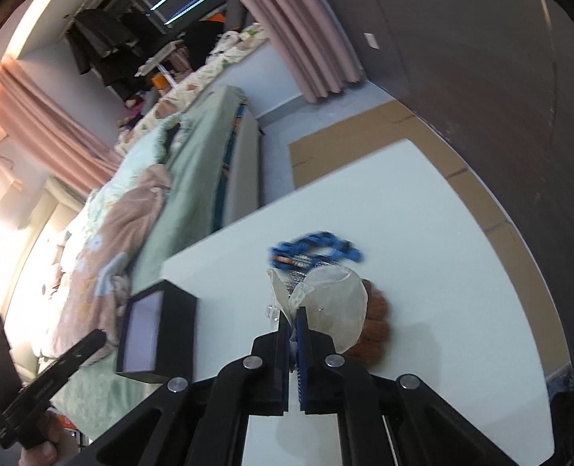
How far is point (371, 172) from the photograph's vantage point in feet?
0.894

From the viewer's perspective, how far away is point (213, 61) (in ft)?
4.348

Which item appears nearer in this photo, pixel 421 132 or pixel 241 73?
pixel 421 132

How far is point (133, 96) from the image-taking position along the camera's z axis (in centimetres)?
192.5

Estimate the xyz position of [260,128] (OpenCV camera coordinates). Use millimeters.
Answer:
(-190, -738, 1612)

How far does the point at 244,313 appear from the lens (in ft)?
0.834

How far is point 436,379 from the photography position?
125 millimetres

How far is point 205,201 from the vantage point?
64.9cm

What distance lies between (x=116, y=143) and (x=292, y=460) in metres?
2.484

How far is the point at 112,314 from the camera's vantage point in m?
0.378

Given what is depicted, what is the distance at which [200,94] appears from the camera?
146.5 centimetres

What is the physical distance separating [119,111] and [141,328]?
2698 mm

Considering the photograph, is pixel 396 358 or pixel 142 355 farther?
pixel 142 355

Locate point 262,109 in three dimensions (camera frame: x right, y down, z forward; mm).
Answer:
(-180, -907, 1628)

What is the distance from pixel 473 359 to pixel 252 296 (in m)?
0.225

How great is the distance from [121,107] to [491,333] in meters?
3.051

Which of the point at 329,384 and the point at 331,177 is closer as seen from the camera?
the point at 329,384

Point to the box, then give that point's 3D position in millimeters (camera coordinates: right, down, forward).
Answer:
(159, 333), at (-140, 106, 224)

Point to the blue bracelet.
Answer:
(318,249)
